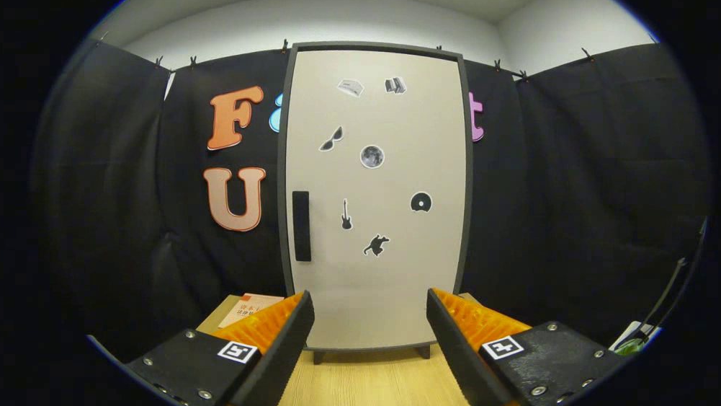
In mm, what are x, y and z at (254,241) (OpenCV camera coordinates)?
(-472, 197, 968)

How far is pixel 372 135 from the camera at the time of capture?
414 millimetres

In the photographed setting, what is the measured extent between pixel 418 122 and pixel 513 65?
125.0cm

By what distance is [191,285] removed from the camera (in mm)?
933

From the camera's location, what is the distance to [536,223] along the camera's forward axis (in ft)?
3.114

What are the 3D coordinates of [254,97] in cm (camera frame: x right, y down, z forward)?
(-47.6, -53.0, 87.7)

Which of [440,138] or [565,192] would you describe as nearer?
[440,138]

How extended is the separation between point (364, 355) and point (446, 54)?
0.936 metres

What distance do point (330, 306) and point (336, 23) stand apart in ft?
4.698

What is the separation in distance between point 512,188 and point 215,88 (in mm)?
1620

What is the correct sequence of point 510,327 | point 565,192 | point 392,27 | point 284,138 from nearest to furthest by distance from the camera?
point 510,327 → point 284,138 → point 565,192 → point 392,27

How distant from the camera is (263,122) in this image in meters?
0.896

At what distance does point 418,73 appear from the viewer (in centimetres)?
40.0

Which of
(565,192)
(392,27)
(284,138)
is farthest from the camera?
(392,27)

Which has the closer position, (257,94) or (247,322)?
(247,322)

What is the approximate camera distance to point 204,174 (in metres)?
0.913

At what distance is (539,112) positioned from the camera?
873 mm

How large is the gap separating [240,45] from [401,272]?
4.595ft

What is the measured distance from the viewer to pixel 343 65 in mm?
391

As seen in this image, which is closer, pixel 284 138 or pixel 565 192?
pixel 284 138

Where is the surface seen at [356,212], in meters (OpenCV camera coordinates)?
(-0.007, 0.020, 0.430)

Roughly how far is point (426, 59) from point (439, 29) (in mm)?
1046

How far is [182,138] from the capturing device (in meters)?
0.870
